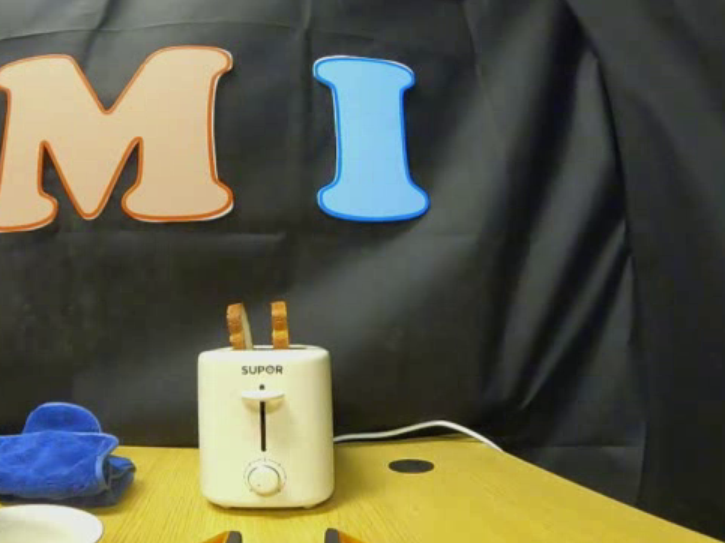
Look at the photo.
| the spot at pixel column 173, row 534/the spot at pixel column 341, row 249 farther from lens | the spot at pixel column 341, row 249 |
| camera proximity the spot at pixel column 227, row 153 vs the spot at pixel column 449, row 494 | the spot at pixel column 449, row 494 |
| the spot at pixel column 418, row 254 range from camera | 698 mm |
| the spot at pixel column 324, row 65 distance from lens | 724 mm |
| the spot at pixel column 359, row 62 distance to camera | 740 mm |
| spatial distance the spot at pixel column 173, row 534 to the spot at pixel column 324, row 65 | 758 mm |
